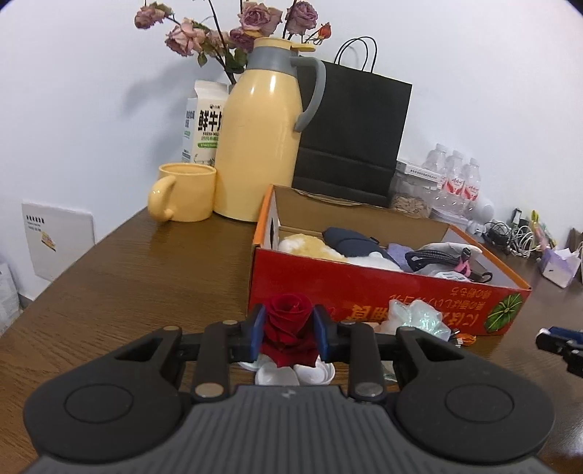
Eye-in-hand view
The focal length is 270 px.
real distance the point at x=487, y=86 to the point at x=364, y=337 - 0.88m.
measured distance the point at x=411, y=285 to the point at x=181, y=100 - 0.66m.
farther of the point at x=411, y=285 and the point at x=182, y=69 - The point at x=182, y=69.
the point at x=383, y=148 range from camera - 0.53m.
distant one of the point at x=255, y=171, the point at x=181, y=100 - The point at x=181, y=100.
range to the point at x=487, y=86 - 0.55m.
